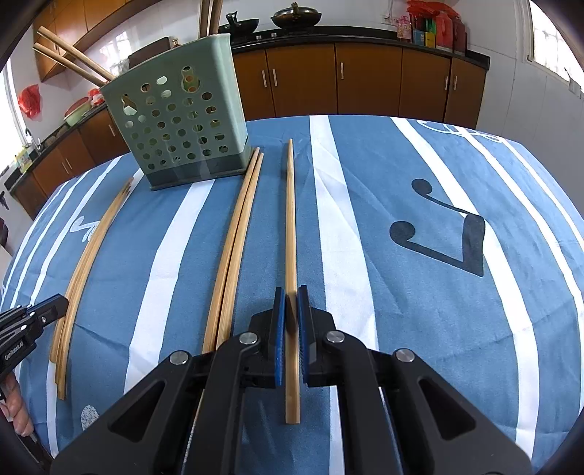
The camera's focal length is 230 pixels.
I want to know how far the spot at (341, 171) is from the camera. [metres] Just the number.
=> 0.208
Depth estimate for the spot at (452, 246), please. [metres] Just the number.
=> 0.139
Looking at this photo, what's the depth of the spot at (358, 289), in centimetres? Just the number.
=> 12.9
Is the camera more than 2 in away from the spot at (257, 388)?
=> yes
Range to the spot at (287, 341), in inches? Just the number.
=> 4.3
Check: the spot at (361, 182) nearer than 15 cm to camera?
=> no
